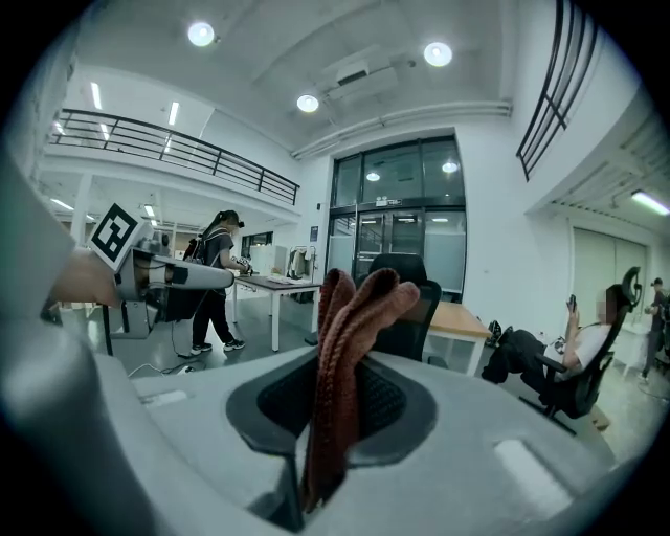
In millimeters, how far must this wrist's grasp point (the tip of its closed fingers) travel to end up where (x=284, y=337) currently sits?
2163

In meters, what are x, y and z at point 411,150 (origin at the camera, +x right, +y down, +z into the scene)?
(1.903, -3.069, 3.241)

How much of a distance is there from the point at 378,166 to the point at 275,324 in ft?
14.296

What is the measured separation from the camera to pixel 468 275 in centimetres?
245.0

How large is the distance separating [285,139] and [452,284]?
5804 millimetres

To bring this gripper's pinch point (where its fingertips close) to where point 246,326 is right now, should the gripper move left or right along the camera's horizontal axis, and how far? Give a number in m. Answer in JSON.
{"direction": "left", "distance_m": 1.347}

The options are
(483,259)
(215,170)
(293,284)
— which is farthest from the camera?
(215,170)

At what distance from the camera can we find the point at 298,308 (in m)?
3.359

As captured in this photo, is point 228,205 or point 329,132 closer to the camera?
point 228,205

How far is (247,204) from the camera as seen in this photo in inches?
132.15

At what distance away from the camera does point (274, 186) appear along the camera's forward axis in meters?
3.919

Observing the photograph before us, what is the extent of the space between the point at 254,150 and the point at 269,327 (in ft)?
14.346

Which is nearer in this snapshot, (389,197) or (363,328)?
(363,328)

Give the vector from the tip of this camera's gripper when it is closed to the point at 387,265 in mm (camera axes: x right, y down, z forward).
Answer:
(317, -85, 834)

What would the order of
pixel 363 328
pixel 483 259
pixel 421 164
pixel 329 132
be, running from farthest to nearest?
pixel 329 132
pixel 421 164
pixel 483 259
pixel 363 328

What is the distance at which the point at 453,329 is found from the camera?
0.721 metres

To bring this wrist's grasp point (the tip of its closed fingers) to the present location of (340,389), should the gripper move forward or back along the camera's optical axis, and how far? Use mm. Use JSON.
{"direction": "back", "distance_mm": 26}

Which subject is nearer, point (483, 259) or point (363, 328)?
point (363, 328)

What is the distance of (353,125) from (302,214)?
2.822 m

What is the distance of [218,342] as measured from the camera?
1518mm

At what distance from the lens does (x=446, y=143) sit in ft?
9.075

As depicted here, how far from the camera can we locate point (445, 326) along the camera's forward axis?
2.496ft

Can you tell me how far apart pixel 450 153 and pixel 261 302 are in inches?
225.94

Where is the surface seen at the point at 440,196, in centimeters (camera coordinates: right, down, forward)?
(222.0, -160.5, 288.1)

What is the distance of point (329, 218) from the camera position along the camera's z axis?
171.23 inches

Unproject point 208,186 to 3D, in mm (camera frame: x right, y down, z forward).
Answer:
(-2689, -1761, 2558)

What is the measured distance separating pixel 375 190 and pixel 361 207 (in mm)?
602
